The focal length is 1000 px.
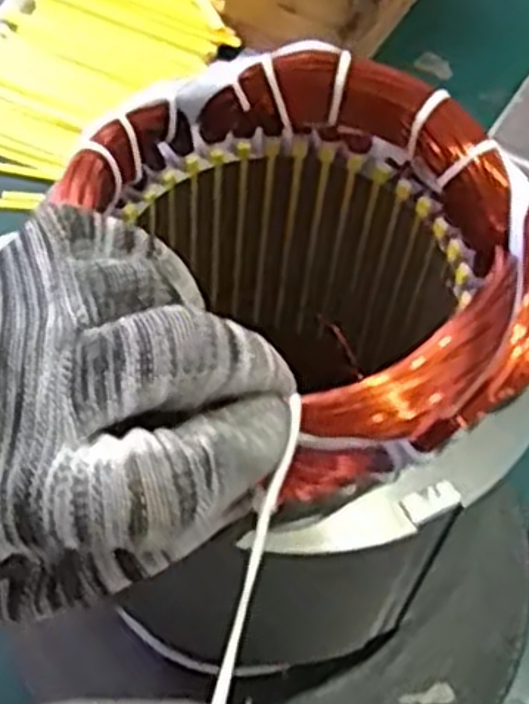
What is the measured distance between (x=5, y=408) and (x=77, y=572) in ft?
0.148

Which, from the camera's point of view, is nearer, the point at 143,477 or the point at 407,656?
the point at 143,477

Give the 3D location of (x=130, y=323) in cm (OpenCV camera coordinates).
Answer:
(-2.9, -0.6, 21.6)

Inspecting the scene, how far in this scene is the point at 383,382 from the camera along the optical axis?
0.774 feet

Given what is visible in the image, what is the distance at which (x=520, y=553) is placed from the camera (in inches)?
15.55

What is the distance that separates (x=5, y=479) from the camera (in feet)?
0.668

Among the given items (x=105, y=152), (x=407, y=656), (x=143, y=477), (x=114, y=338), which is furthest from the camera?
(x=407, y=656)

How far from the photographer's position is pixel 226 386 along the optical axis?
221 mm

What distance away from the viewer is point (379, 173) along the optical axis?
0.317 m

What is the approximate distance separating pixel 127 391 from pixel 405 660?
8.02 inches

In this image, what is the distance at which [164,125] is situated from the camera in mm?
296

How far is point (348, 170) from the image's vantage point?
1.046ft

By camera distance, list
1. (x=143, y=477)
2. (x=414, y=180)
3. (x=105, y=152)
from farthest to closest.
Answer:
(x=414, y=180)
(x=105, y=152)
(x=143, y=477)

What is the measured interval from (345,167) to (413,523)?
119 mm

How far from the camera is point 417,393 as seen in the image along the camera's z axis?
23.8cm

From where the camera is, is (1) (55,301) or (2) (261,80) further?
(2) (261,80)

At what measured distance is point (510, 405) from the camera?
27.7 centimetres

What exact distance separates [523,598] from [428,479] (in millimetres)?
144

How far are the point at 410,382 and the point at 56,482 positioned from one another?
0.086m

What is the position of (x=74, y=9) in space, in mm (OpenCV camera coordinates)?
(-111, -199, 557)

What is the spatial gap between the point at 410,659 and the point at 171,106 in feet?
0.692

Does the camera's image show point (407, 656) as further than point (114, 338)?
Yes

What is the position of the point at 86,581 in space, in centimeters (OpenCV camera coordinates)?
(-4.1, 5.2, 23.2)
